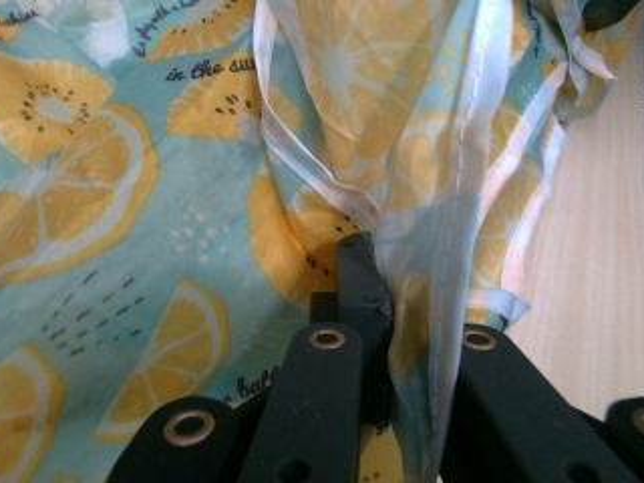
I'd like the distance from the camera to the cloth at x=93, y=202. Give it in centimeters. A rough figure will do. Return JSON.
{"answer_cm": 14}
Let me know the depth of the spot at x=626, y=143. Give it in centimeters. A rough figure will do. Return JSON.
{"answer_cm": 22}
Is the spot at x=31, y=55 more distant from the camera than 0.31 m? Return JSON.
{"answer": false}
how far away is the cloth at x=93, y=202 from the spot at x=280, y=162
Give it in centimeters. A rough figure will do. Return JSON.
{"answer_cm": 6}
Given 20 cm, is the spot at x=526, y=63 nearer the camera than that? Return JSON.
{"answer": true}
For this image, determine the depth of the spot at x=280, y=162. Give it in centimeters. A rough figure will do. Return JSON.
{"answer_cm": 16}
